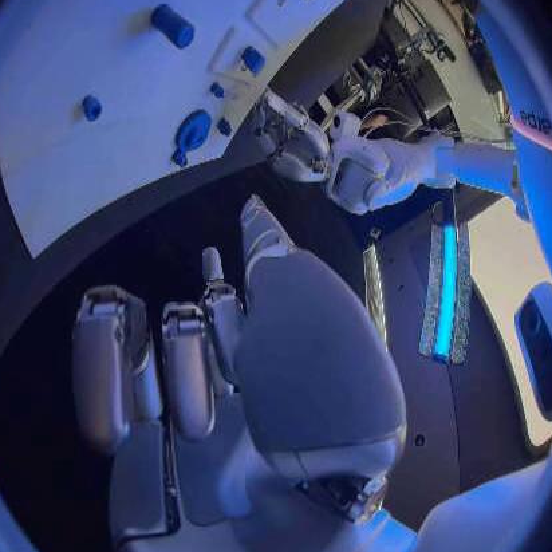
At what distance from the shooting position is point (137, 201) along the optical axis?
0.813ft

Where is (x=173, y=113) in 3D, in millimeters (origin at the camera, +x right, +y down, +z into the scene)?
(-124, -165, 169)

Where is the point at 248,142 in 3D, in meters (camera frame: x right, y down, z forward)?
(-0.075, -0.310, 0.469)

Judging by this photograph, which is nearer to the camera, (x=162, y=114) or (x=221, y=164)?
(x=162, y=114)

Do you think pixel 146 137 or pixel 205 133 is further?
pixel 205 133

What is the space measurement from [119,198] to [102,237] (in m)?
0.065

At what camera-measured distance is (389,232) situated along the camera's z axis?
237.6 cm

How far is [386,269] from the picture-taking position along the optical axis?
2.054 m

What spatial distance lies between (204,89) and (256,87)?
0.418 ft

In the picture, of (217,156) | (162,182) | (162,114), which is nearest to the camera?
(162,114)

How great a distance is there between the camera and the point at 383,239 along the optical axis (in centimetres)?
241.9

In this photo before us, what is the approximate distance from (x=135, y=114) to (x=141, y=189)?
142 millimetres

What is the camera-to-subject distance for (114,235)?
0.237 meters

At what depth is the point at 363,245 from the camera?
2500 mm

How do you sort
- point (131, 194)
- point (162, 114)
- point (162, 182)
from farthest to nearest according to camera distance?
1. point (162, 182)
2. point (131, 194)
3. point (162, 114)

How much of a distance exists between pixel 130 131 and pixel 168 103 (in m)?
0.050

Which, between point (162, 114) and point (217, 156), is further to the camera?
point (217, 156)

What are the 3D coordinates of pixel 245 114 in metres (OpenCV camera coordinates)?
(-0.057, -0.267, 0.315)

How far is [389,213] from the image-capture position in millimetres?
2301

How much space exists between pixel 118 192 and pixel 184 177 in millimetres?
177

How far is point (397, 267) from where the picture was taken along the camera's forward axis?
194.8cm

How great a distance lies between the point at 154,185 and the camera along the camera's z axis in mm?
265

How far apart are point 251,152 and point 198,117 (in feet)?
1.240
